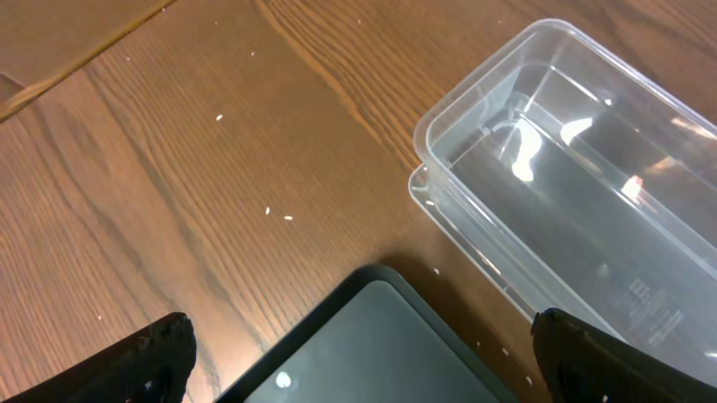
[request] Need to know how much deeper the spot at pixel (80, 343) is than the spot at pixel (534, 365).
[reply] ~4.4 centimeters
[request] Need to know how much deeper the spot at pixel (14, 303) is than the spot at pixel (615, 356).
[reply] ~27.4 centimeters
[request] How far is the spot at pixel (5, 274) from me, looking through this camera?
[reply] ~34.6 centimeters
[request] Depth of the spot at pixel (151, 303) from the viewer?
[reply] ~32.3 centimeters
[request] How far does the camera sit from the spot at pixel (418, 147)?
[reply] ~22.4 centimeters
